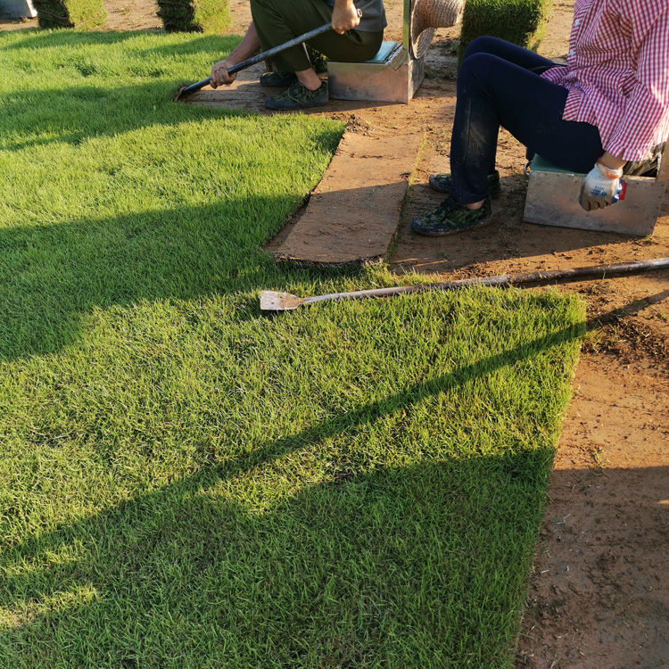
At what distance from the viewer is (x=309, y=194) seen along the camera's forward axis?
3.88 meters

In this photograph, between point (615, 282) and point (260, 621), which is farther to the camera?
point (615, 282)

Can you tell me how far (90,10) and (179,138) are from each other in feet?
16.9

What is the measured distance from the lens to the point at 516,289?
9.35ft

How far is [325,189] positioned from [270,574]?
2617mm

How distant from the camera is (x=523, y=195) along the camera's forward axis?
3752 millimetres

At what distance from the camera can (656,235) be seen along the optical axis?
3.24 m

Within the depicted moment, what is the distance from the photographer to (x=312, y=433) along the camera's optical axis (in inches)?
89.2

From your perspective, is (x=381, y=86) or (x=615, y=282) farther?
(x=381, y=86)

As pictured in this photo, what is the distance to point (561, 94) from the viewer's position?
9.03ft

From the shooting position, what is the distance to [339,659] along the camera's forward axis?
5.35 ft

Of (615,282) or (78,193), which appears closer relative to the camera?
(615,282)

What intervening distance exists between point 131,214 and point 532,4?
410cm

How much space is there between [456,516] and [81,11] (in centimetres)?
895

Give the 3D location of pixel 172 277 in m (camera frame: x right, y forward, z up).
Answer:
(-0.88, 3.16, 0.31)

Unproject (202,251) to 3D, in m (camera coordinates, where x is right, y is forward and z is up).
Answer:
(-0.76, 3.35, 0.47)

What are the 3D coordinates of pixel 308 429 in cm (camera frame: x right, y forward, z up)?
(-10, 228, -37)

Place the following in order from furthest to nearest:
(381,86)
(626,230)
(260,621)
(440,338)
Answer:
1. (381,86)
2. (626,230)
3. (440,338)
4. (260,621)

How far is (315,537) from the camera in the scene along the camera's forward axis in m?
1.91

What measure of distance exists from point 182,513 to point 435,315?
4.67 feet

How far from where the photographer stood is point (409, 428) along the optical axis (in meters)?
2.25

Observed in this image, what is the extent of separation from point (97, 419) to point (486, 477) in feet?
5.11

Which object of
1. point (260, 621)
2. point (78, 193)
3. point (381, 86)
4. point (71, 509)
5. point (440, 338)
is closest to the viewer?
point (260, 621)
